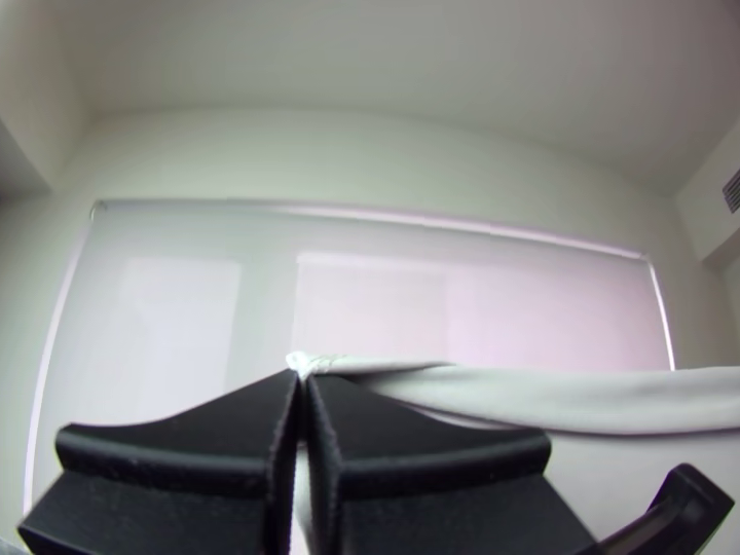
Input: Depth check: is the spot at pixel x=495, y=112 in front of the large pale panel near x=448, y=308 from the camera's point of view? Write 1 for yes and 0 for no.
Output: 0
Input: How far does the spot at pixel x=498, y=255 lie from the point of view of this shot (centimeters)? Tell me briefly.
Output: Maybe 84.9 centimeters.
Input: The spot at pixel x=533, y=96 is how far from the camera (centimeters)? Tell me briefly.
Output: Approximately 91.6 centimeters.
